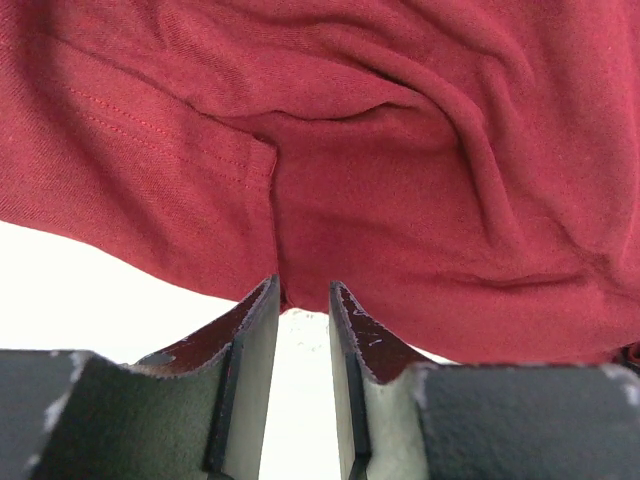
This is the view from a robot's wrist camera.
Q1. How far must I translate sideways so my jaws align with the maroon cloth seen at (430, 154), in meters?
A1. 0.063 meters to the right

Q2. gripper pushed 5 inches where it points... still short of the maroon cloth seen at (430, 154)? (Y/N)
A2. N

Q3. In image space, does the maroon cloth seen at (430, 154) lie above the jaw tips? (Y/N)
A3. Y

